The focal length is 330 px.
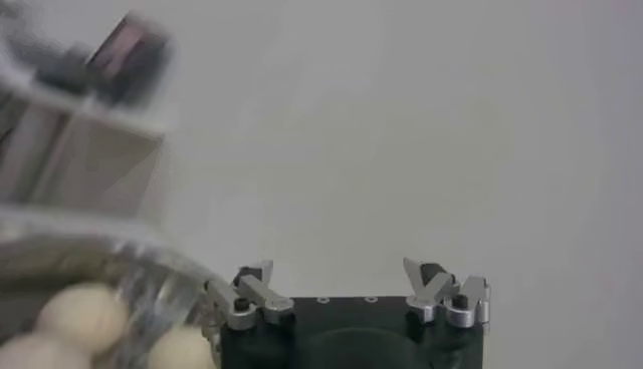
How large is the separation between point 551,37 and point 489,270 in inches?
14.28

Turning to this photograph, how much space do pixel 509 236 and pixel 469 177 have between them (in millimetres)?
99

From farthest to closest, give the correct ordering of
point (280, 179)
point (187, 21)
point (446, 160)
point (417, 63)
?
point (187, 21)
point (280, 179)
point (417, 63)
point (446, 160)

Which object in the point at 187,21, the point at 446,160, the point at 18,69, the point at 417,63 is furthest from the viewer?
the point at 187,21

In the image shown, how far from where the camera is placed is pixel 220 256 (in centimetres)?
75.5

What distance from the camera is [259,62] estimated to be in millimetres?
800

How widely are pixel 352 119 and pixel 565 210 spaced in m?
0.359

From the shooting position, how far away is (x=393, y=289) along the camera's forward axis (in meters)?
0.523

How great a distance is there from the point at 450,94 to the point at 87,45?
1.229 m

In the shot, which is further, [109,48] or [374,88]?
[109,48]

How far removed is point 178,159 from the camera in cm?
92.3

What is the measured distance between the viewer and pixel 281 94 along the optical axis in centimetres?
73.5

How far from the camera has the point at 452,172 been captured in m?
0.509

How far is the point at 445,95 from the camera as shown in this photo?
0.543 meters

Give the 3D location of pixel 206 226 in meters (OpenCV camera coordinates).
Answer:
(-0.286, 0.091, 0.802)

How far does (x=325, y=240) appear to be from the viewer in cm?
60.4

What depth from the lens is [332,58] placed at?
67.4 centimetres

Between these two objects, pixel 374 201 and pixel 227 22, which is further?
pixel 227 22

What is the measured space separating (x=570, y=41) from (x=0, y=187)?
1314mm

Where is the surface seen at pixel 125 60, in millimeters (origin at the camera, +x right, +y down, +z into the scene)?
(-669, -427, 1104)

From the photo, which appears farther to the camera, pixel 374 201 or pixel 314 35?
pixel 314 35

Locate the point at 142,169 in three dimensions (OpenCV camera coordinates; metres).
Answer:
(-0.562, -0.057, 1.017)

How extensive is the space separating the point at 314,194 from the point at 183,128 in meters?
0.516
